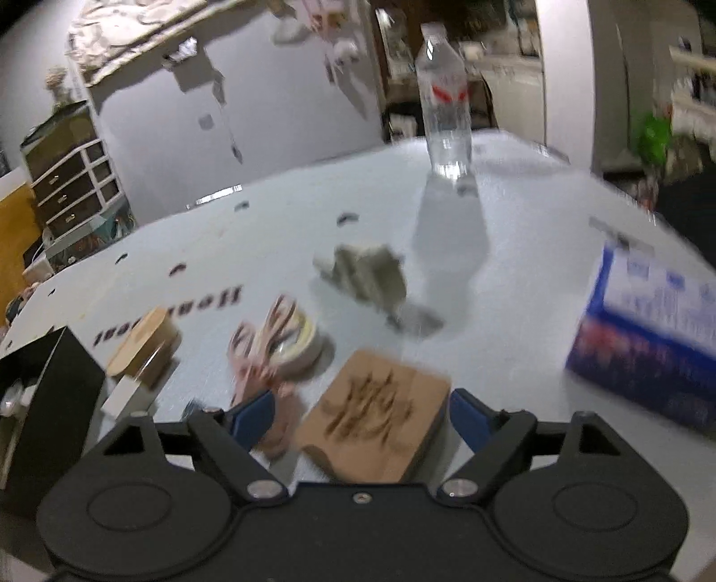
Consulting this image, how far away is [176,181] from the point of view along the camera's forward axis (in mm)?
1136

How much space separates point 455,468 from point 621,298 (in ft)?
0.436

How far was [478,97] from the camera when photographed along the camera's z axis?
101.7 centimetres

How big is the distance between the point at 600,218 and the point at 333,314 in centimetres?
32.0

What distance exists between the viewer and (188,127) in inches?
40.12

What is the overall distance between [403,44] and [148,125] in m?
2.780

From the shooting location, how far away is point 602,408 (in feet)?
0.515

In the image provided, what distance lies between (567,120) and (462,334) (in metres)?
1.807

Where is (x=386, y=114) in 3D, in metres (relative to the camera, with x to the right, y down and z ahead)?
(0.082, -0.750, 1.118)

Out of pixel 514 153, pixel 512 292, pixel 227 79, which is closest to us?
pixel 512 292

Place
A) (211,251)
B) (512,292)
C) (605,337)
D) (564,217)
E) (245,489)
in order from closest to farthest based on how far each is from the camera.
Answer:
1. (245,489)
2. (605,337)
3. (512,292)
4. (564,217)
5. (211,251)

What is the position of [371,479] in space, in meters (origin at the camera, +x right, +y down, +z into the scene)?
(0.003, 0.080, 0.143)

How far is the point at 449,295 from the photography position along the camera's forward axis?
0.846 ft

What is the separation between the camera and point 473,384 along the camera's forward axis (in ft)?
0.635

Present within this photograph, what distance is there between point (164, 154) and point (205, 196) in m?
0.263

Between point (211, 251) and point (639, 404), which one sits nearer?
point (639, 404)

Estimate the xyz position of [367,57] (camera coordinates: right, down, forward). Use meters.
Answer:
(0.006, -0.928, 0.964)

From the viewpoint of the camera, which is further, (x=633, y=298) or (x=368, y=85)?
(x=368, y=85)

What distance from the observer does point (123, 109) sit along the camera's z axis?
87.7 cm

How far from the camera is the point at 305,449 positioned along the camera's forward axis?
165 mm

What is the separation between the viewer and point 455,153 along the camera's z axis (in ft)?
1.390

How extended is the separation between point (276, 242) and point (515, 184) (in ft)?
1.052

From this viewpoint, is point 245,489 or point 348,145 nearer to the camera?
point 245,489
